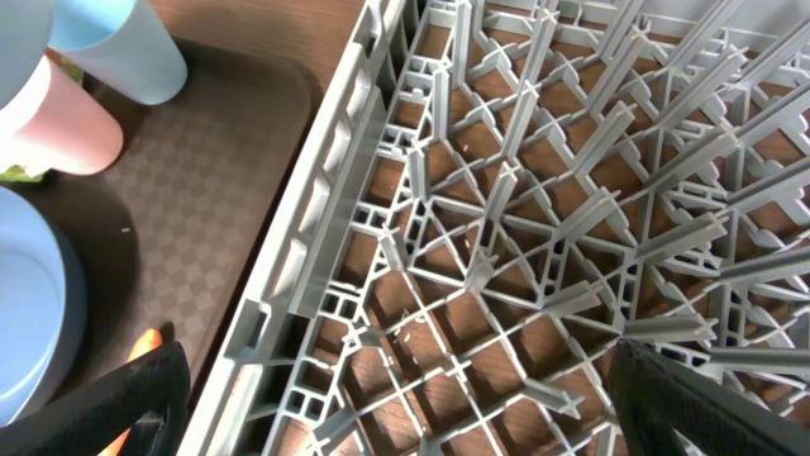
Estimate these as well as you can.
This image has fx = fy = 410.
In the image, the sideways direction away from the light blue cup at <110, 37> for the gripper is right.
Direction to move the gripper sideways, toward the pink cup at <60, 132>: left.
